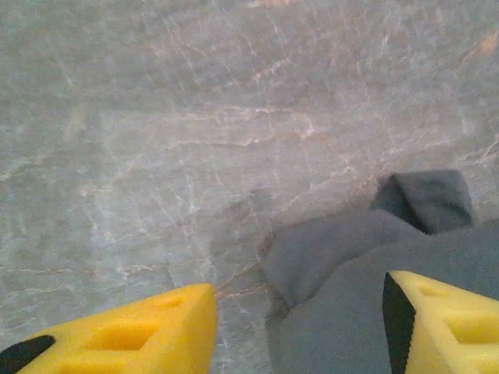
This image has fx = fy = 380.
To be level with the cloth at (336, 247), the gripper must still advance 12.3 centimetres.
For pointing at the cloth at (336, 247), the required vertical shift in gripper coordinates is down.
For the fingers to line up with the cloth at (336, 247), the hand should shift 2.4 centimetres right.
